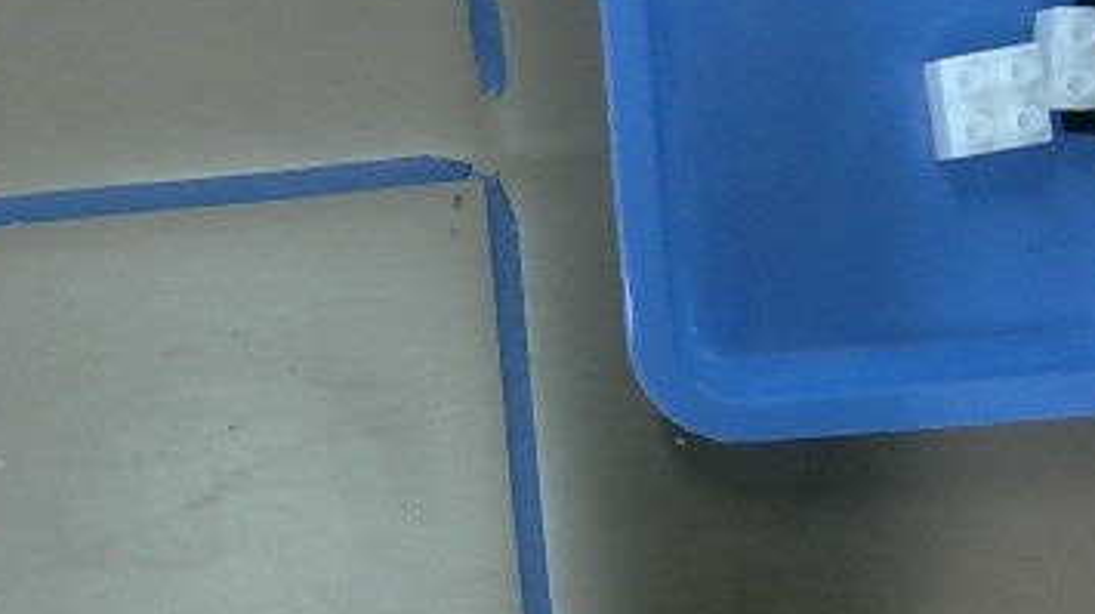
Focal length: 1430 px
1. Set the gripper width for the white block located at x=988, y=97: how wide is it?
36mm
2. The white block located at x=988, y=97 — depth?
456mm
